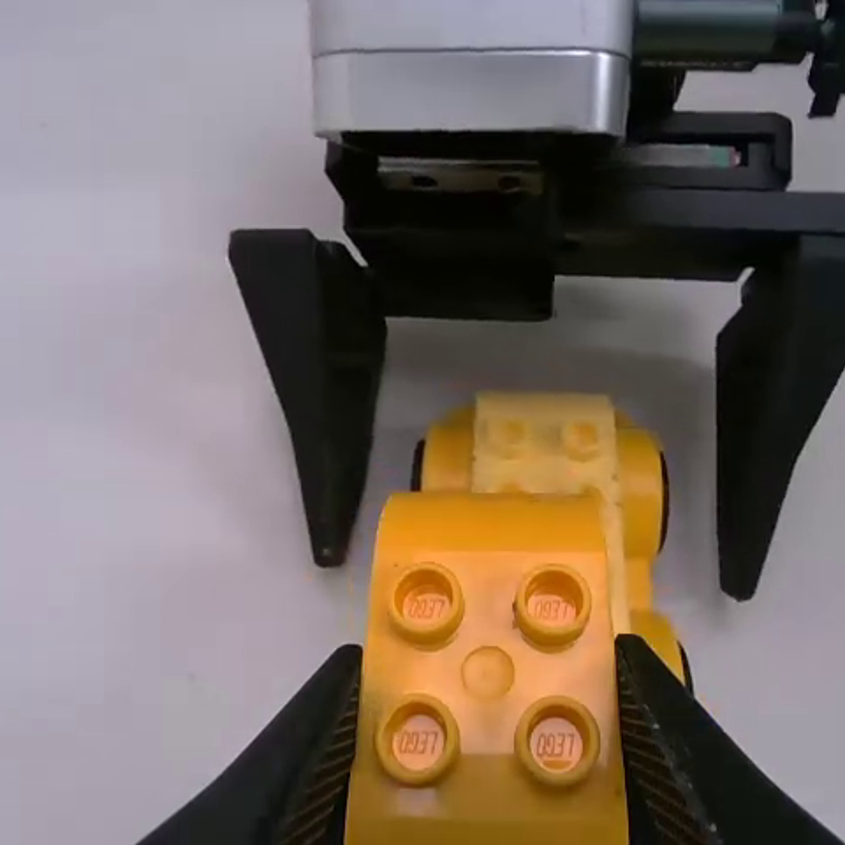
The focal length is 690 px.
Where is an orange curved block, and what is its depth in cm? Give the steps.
Pixel: (488, 661)
Endpoints: (363, 668), (615, 668)
Size in the image = 615 − 363 = 252 px
Real size ≈ 3.1 cm
Depth = focal length × real size ÷ size in the image = 690 × 3.1 ÷ 252 = 8.5 cm
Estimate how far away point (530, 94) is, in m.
0.092
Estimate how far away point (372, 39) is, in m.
0.094
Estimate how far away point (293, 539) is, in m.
0.182
